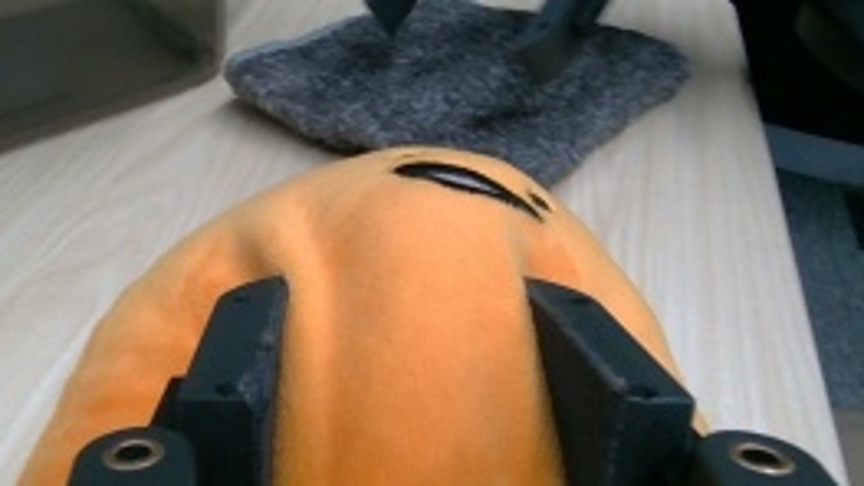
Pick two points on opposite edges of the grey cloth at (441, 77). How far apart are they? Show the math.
Physical size: about 16.8 cm
Opposite edges: (257, 48), (643, 110)
Size in the image = sqrt((643 - 257)^2 + (110 - 48)^2) = 391 px
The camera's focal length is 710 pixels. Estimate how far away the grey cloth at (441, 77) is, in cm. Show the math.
Distance = focal length * physical size / size in the image = 710 * 16.8 / 391 = 30.5 cm
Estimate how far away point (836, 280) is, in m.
1.178
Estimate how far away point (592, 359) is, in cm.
8.0
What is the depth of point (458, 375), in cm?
8.6
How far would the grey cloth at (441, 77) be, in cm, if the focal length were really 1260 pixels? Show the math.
Distance = focal length * physical size / size in the image = 1260 * 16.8 / 391 = 54.1 cm
